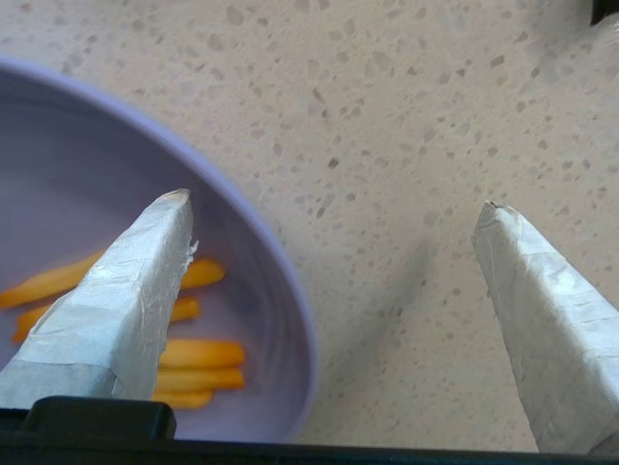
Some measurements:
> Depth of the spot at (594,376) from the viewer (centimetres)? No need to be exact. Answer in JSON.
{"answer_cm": 7}
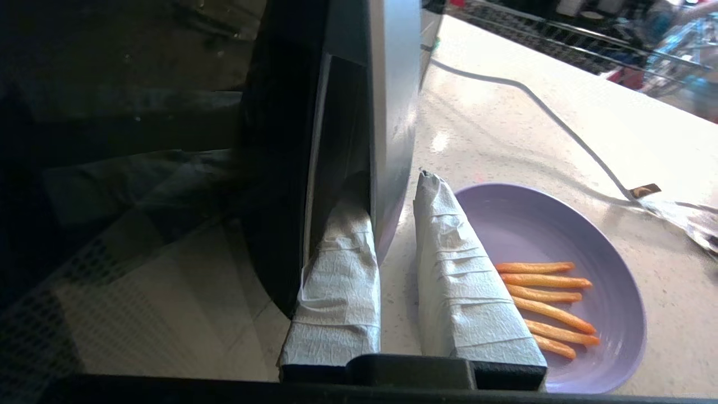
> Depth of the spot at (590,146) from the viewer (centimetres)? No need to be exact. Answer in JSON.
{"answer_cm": 45}
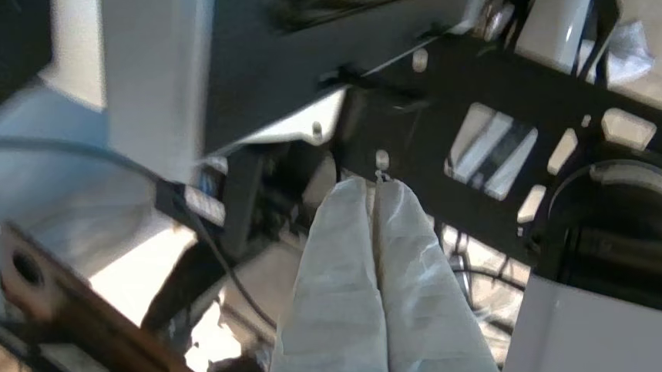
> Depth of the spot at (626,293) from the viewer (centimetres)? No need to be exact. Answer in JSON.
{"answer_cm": 23}
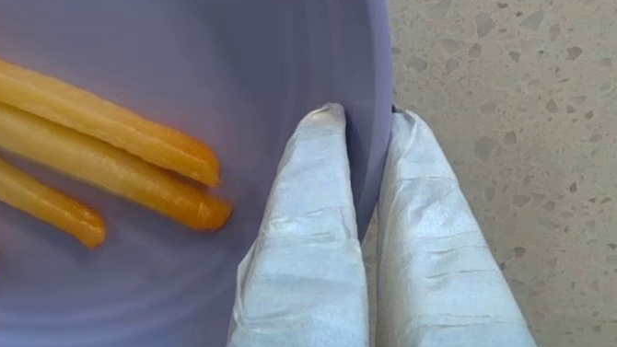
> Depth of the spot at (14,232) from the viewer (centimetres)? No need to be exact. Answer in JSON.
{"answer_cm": 17}
